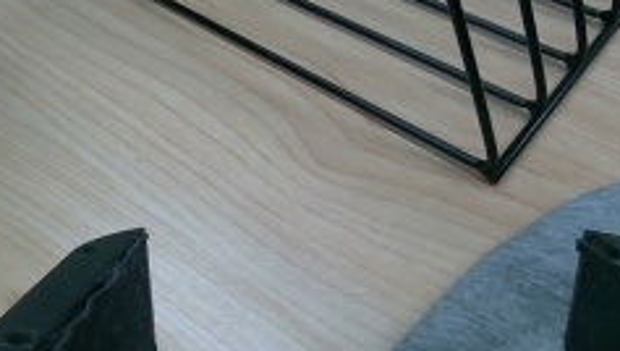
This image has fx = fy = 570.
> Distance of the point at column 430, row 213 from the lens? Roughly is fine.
around 177mm
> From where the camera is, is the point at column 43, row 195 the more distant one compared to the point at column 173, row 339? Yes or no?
yes
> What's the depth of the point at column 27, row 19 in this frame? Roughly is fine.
around 250mm
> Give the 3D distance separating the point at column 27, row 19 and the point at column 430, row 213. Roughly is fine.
around 192mm
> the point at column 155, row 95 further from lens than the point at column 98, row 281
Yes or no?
yes
